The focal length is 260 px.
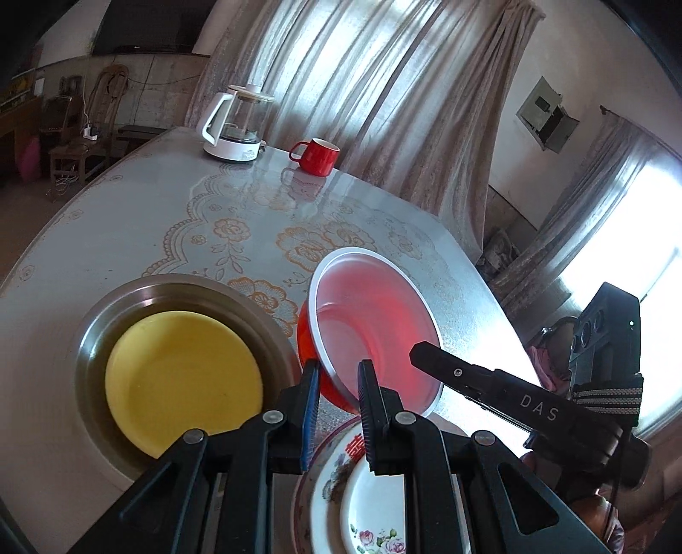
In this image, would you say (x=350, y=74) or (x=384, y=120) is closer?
(x=350, y=74)

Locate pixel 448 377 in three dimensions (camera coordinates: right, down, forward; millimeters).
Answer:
(68, 49, 147)

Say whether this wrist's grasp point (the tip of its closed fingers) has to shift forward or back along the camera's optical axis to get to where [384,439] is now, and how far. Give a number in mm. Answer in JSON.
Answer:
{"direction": "back", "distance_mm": 58}

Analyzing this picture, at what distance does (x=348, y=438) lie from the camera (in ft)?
0.58

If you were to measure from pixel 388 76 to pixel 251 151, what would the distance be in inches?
55.47

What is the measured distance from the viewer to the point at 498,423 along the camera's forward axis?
0.32 metres

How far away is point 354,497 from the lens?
0.15 metres

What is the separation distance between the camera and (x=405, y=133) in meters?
1.47

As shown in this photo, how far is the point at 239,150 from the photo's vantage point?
1.510 feet

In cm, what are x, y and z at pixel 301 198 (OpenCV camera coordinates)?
(-7.4, -20.0, 50.0)

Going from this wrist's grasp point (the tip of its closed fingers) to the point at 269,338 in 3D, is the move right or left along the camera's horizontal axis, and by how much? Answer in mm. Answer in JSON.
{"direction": "left", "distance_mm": 54}

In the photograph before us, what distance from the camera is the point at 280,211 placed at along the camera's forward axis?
1.418ft

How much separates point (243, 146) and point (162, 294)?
1.409 ft

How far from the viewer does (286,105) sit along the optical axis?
1.31m

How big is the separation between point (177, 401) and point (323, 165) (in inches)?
24.20

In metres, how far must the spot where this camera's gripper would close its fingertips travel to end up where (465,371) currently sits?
0.07

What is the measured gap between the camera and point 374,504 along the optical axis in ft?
0.55

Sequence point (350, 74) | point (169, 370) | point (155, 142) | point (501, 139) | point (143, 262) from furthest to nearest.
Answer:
point (501, 139) → point (350, 74) → point (155, 142) → point (143, 262) → point (169, 370)

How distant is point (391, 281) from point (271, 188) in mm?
381

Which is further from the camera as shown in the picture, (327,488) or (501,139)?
(501,139)

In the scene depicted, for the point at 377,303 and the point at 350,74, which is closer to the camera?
the point at 377,303

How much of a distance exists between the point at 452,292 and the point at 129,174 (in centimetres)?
68.1

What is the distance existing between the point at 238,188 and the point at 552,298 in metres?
2.52

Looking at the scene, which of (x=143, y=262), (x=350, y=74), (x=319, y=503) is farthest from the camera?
(x=350, y=74)

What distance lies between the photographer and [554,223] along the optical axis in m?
1.71

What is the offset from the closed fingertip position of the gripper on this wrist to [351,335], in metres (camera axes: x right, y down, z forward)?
(0.010, -0.005, 0.074)

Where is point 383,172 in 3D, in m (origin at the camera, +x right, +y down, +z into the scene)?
(0.310, -0.865, 1.650)
